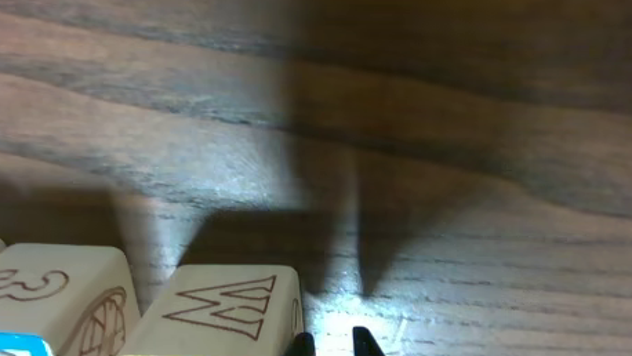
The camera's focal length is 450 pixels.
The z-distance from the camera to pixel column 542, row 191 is 89 millimetres.
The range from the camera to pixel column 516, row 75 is 82 millimetres.
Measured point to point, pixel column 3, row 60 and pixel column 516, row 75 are 99 millimetres apart.
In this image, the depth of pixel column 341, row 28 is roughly 82 millimetres.
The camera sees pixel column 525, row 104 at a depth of 83 millimetres.
